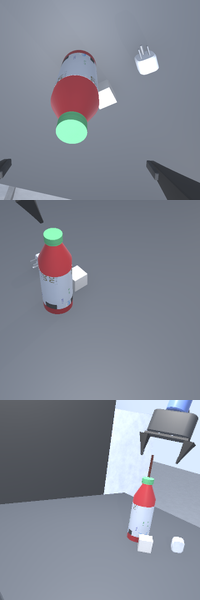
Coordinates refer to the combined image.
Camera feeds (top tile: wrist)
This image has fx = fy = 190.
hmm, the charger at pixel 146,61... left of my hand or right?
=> Right
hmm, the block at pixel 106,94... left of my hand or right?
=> Right
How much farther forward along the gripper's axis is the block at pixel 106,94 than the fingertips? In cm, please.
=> Around 19.1 centimetres
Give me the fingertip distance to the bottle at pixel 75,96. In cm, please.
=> Around 8.3 centimetres
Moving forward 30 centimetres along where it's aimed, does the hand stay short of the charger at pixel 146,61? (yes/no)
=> No
